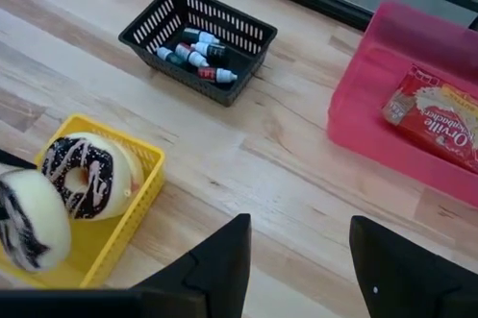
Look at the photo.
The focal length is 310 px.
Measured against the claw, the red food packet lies right.
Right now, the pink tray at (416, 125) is 12.6 inches from the gripper tips.
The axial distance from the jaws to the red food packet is 11.1 inches.
